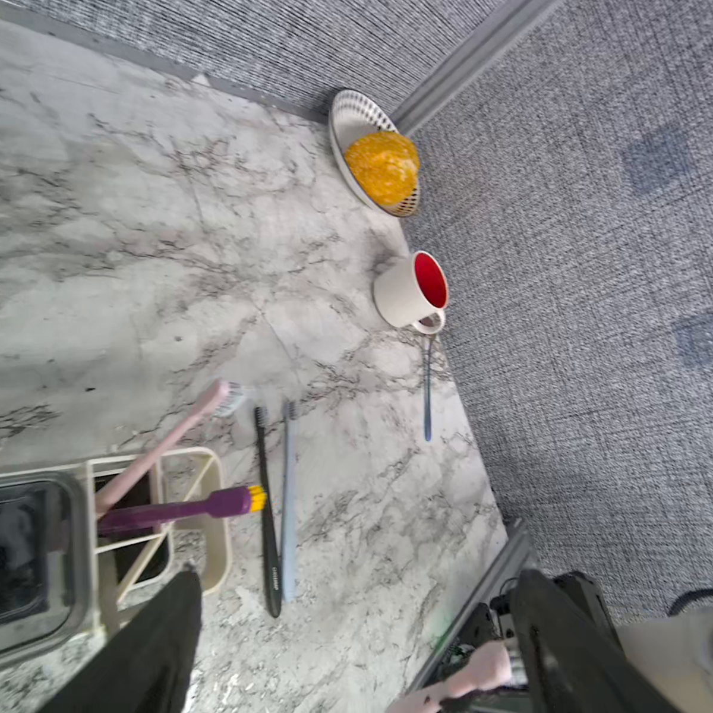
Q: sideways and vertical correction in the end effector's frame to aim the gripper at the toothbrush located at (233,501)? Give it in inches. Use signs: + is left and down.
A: (+2.1, +1.8)
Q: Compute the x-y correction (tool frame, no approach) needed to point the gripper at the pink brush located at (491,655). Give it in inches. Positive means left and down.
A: (-2.4, +3.8)
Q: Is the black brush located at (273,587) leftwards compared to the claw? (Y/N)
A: Y
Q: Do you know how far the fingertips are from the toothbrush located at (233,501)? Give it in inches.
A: 4.0
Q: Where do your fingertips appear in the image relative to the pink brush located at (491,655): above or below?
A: above
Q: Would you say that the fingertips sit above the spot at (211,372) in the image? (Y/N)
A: N
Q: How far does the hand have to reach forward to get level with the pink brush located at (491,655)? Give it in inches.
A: 1.5
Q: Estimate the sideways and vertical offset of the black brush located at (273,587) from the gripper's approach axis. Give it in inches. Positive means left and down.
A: (+2.8, +9.7)
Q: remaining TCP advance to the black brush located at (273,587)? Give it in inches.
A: 6.9
